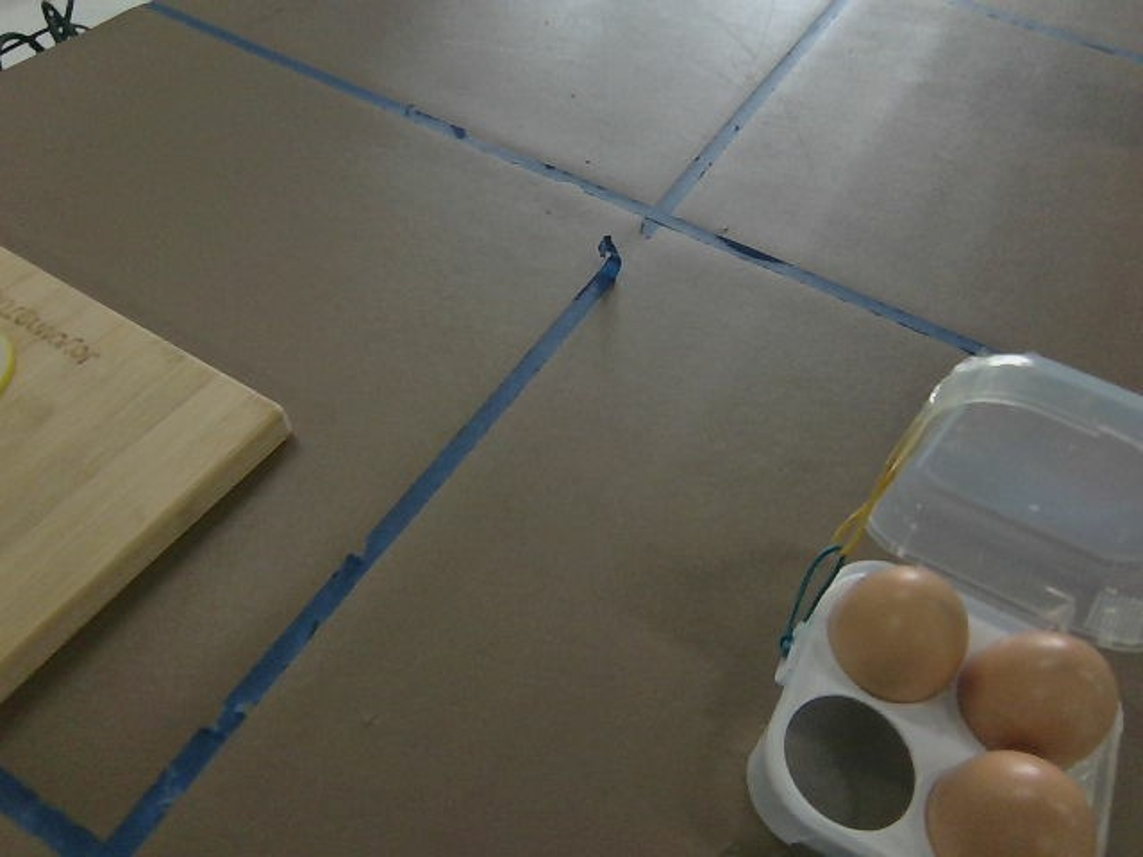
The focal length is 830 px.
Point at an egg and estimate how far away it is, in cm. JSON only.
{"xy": [899, 624], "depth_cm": 28.0}
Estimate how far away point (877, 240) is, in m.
0.457
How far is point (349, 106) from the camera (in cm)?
48.9
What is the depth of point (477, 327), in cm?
40.0
